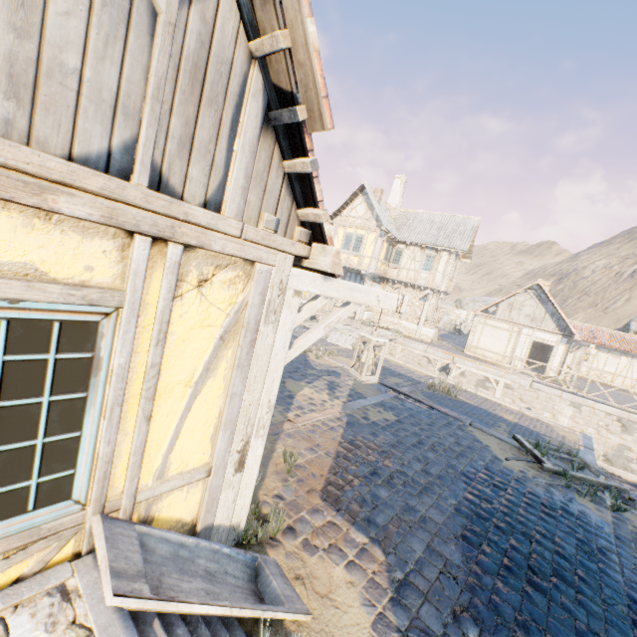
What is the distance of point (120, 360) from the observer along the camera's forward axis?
194cm

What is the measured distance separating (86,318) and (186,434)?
1.19 meters

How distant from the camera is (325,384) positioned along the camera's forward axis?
8.88 meters

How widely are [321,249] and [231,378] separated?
54.0 inches

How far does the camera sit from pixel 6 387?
160cm

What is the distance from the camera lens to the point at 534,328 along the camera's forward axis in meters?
21.1

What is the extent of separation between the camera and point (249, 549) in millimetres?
3279

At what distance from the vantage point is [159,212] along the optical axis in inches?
74.3

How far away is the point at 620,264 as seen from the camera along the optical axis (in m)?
67.4

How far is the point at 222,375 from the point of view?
2.60m

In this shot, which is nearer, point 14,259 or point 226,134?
point 14,259

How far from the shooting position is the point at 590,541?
15.9 feet

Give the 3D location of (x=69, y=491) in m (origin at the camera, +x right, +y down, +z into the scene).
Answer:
(-1.54, 1.06, 1.96)

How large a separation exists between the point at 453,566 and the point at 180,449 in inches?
137

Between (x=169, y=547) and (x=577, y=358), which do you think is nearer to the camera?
(x=169, y=547)

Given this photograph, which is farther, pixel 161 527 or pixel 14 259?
pixel 161 527

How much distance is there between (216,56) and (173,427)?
2.49m

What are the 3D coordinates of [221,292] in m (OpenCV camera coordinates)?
(-0.73, -0.20, 2.38)

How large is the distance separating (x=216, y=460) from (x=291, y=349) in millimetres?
1163

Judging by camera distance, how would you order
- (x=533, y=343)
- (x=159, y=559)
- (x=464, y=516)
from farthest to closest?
(x=533, y=343) > (x=464, y=516) > (x=159, y=559)

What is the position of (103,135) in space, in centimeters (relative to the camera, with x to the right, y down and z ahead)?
(-111, -94, 163)

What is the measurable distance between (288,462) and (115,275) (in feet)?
12.1

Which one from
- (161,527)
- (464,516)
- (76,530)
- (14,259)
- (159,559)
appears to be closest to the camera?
(14,259)
